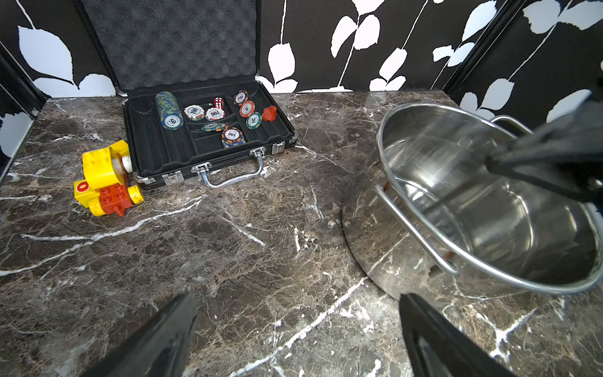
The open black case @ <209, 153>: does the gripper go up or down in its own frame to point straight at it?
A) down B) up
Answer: A)
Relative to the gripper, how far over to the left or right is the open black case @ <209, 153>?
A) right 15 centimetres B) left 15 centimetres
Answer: B)
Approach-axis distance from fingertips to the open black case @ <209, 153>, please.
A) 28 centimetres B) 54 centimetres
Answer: A)
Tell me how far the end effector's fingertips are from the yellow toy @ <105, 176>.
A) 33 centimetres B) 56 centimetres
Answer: A)
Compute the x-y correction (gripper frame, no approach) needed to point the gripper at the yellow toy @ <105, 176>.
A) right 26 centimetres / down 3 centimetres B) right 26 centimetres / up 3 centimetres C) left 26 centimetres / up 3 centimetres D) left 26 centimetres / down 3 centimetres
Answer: D)
